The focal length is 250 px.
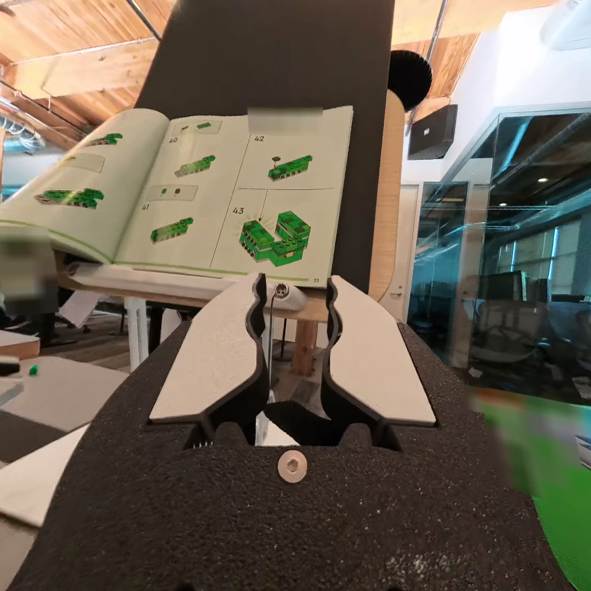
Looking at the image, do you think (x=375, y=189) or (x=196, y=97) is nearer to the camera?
(x=375, y=189)

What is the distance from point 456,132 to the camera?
281.2 centimetres

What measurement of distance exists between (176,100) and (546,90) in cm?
292.7

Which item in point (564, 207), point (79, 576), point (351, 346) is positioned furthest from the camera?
point (564, 207)

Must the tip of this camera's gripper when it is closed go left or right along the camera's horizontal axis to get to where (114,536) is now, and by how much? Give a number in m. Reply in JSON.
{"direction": "left", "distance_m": 0.030}

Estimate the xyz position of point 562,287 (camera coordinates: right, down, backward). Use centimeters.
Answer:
(412.5, -12.6, -383.0)

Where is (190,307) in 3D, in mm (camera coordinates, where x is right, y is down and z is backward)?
(-693, 82, -1639)

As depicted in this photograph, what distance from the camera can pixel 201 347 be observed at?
0.266 ft

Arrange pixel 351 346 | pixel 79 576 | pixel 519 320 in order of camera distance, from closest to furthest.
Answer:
pixel 79 576, pixel 351 346, pixel 519 320

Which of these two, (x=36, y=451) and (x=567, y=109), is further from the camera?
(x=567, y=109)

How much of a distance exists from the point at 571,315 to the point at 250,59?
3.756 meters

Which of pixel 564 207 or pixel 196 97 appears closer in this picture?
pixel 196 97

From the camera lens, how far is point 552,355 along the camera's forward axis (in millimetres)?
2469

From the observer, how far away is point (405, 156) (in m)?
3.344

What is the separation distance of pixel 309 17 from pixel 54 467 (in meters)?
0.503

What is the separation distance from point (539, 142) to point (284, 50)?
14.501 ft

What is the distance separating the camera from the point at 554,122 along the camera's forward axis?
8.797 ft

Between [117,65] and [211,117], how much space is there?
4.157 meters

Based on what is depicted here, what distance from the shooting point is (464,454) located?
0.055 m

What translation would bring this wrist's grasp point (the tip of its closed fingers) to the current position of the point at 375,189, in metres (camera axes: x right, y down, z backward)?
(0.064, -0.075, -0.055)

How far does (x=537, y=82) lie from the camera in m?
1.901

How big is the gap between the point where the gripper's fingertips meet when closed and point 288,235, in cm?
6.6

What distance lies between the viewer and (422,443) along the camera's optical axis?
5.7 centimetres

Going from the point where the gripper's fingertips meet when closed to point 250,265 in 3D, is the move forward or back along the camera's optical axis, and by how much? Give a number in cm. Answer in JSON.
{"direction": "forward", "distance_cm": 5.1}

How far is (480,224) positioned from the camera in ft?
10.250

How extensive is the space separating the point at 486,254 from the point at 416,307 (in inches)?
72.52

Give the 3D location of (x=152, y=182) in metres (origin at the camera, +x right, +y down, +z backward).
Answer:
(-0.139, -0.110, -0.241)
